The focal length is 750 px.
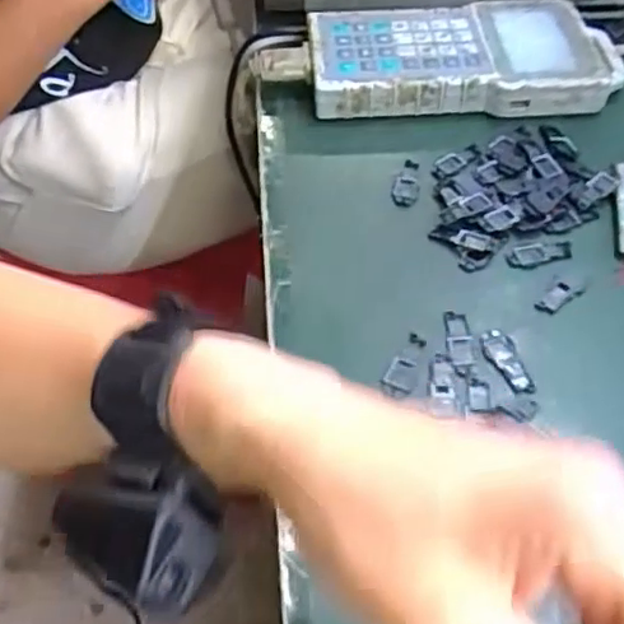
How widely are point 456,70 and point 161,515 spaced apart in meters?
0.392

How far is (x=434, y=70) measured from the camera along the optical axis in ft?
1.654

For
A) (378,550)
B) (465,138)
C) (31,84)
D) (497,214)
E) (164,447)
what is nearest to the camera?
(378,550)

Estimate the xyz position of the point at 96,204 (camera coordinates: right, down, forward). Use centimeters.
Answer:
(-19.1, -9.6, 67.3)

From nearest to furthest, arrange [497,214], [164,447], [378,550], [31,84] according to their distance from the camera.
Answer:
1. [378,550]
2. [164,447]
3. [497,214]
4. [31,84]

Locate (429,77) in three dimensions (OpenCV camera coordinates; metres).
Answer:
(0.080, -0.159, 0.499)

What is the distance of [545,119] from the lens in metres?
0.512

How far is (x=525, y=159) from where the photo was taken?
0.482 meters

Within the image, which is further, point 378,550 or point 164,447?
point 164,447

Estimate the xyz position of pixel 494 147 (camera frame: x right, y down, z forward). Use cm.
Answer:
(12.2, -11.0, 49.2)

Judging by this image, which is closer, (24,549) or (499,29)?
(499,29)

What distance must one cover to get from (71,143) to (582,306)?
451 mm

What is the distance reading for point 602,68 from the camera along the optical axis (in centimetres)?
51.3

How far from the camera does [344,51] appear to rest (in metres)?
0.521

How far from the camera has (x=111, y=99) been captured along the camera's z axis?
2.283 feet

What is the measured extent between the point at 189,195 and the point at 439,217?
31.0 cm

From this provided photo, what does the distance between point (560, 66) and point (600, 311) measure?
18.6cm

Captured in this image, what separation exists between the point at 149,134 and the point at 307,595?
47.4 centimetres

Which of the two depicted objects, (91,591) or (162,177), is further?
(91,591)

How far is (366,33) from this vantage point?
1.727 feet

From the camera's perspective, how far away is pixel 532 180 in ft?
1.545

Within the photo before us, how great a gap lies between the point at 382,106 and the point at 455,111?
0.052 meters

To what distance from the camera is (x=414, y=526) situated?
7.01 inches
